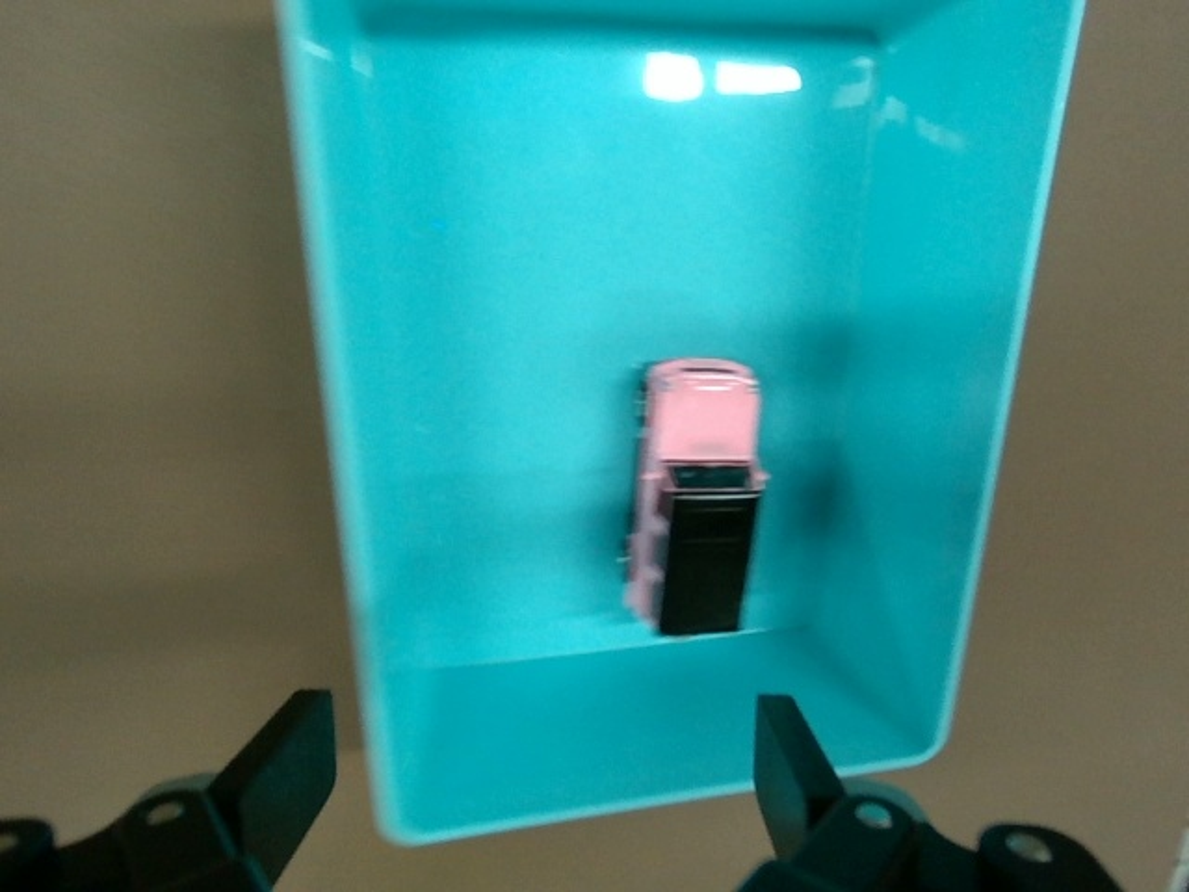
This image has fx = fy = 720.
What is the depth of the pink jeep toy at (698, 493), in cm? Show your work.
Actual size ≈ 12.7 cm
Edges: (684, 634), (713, 359)
Size in the image = √((713 − 684)² + (634 − 359)²) = 277 px
Depth = focal length × actual size / size in the image = 720 × 12.7 / 277 = 33.0 cm
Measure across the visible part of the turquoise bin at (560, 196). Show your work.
Actual size ≈ 24.1 cm
Edges: (327, 421), (1006, 421)
Size in the image = 1006 − 327 = 679 px
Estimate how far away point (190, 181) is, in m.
0.282
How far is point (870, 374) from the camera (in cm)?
34.5
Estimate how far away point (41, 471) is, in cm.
30.2
